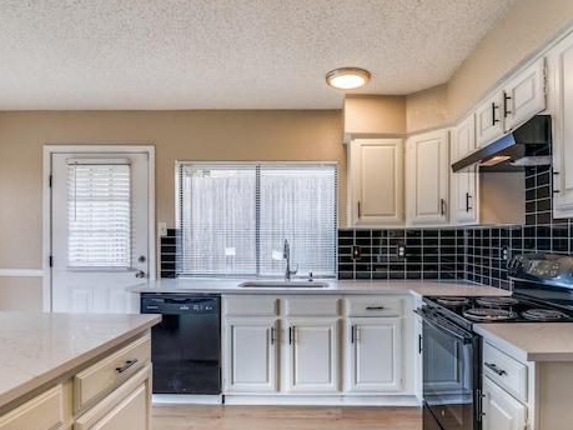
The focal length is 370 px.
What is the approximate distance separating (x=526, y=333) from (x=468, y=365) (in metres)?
0.29

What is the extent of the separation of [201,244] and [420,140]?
2.12 metres

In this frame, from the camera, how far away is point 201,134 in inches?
139

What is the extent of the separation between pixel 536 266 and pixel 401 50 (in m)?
1.53

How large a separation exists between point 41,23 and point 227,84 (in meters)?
1.16

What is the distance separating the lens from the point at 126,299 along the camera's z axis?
337 cm

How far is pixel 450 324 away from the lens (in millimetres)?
1722

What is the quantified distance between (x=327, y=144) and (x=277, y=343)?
1800 mm

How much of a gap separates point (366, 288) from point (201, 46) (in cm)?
197

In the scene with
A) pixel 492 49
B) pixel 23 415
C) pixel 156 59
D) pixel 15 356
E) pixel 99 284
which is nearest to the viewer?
pixel 23 415

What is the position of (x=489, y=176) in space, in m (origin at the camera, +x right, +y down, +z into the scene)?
(1.36, -0.25, 2.36)

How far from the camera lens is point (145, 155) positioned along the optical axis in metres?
3.56

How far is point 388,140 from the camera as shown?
2.99 m

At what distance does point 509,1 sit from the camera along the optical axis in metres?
1.83

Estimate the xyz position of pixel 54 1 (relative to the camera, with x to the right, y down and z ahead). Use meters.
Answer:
(-1.16, -1.06, 2.02)

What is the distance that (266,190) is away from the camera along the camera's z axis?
11.3 feet

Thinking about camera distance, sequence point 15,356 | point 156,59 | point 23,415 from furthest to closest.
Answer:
point 156,59
point 15,356
point 23,415

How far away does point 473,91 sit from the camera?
7.48ft

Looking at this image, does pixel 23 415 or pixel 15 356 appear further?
pixel 15 356

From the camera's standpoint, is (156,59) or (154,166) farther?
(154,166)

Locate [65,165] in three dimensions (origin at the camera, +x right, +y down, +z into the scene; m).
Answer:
(-2.02, -0.45, 3.62)

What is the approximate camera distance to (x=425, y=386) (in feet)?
6.95

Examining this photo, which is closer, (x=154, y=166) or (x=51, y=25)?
(x=51, y=25)
